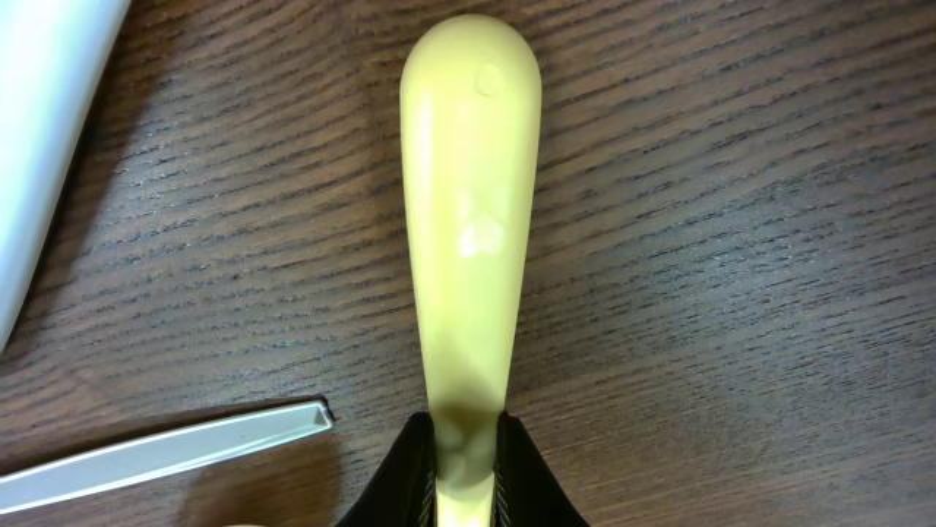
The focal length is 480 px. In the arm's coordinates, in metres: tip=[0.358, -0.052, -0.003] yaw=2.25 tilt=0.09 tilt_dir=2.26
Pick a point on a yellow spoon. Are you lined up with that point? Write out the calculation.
Yellow spoon: at (470, 85)
Spot straight below the gripper: (462, 436)
Offset right in the picture ≈ 0.001 m
Offset up in the picture ≈ 0.066 m
Picture right, in the arm's axes = (cos(yaw), sin(yaw)) = (cos(2.25), sin(2.25)) = (-0.628, 0.778)
Picture up, in the arm's axes = (-sin(yaw), cos(yaw)) = (-0.778, -0.628)
Move = offset right × picture right + offset up × picture up = 0.001 × (-0.628, 0.778) + 0.066 × (-0.778, -0.628) = (-0.052, -0.041) m
Target = tip + move = (0.358, -0.052) + (-0.052, -0.041) = (0.306, -0.093) m
Length of the move = √((-0.052)² + (-0.041)²) = 0.066 m
Lined up (within 0.02 m)? 0.066 ≥ 0.02, so no
